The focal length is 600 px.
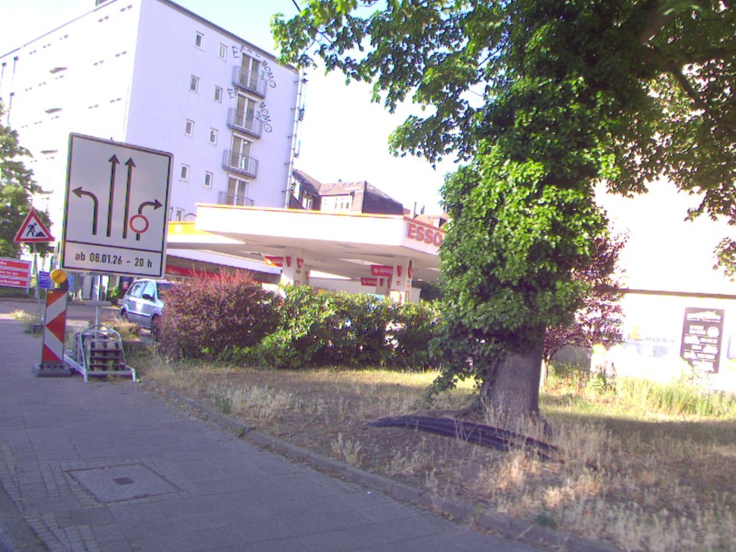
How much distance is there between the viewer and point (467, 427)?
5.57m

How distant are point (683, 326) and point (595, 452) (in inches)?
796

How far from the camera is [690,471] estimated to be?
5.42m

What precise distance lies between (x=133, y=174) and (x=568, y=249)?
7287 mm

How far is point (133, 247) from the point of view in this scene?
10159 millimetres

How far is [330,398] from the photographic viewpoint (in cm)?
791

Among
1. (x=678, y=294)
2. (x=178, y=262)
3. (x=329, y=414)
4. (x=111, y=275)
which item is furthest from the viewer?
(x=178, y=262)

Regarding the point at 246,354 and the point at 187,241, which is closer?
the point at 246,354

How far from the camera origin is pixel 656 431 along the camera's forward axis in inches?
310

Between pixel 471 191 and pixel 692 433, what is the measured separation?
5.36 metres

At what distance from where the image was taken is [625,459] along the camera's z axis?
18.0 feet

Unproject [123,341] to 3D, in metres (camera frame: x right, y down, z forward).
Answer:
(-4.53, 1.20, 11.69)

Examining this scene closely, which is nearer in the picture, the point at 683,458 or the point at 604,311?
the point at 683,458

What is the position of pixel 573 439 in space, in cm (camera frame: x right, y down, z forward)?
(200, 153, 563)

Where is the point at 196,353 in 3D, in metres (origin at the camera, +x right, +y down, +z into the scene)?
(-2.93, 1.30, 10.64)

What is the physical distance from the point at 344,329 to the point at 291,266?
13138 millimetres

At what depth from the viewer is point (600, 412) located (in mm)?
9033

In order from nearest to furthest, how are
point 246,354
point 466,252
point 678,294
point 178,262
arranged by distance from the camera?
point 466,252 → point 246,354 → point 678,294 → point 178,262

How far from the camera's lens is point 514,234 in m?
5.49

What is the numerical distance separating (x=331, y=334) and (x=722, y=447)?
703 cm

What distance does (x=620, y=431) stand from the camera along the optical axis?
7.23 m

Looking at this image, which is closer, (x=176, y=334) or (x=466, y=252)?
(x=466, y=252)

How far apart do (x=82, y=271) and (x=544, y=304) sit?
290 inches
